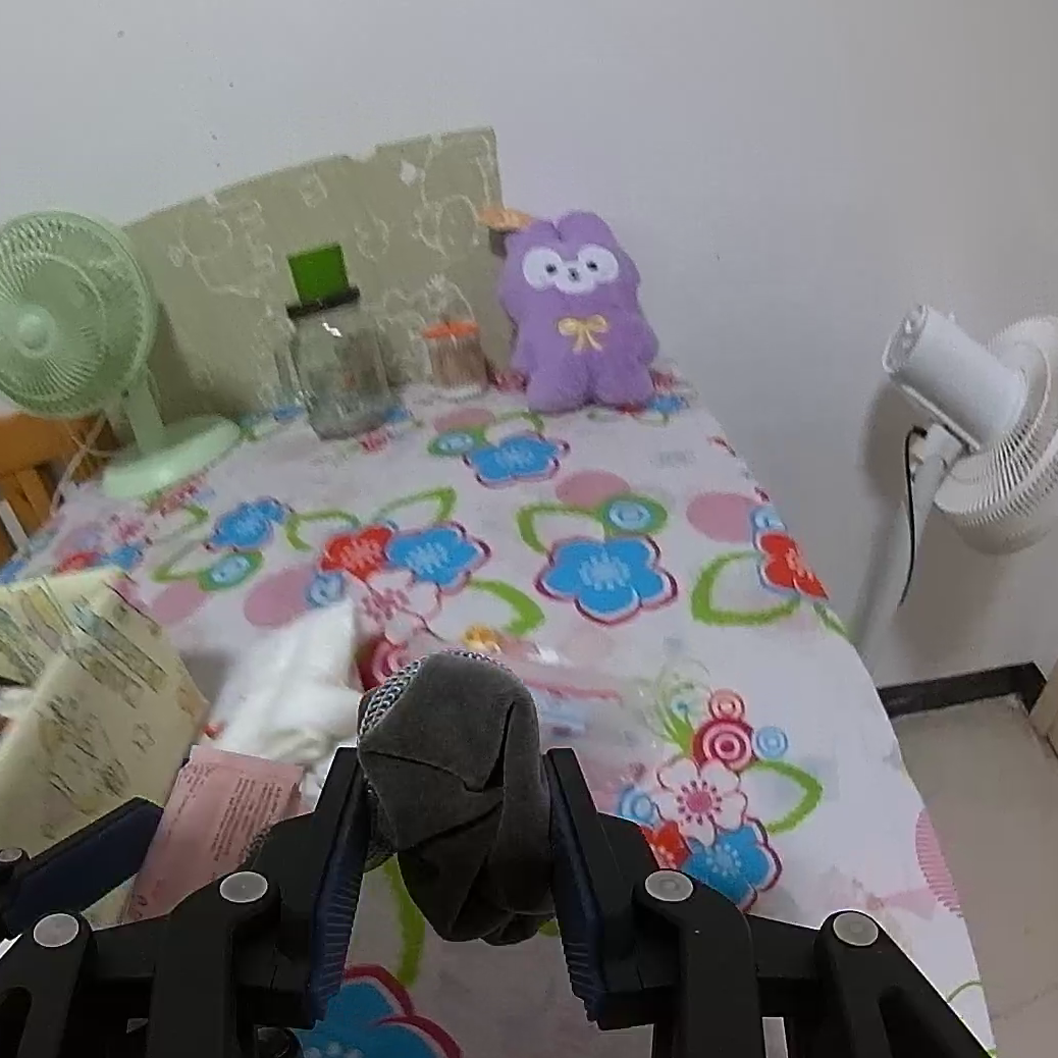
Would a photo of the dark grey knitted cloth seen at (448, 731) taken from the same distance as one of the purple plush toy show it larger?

no

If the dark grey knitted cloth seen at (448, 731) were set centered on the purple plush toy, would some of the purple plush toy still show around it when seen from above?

yes

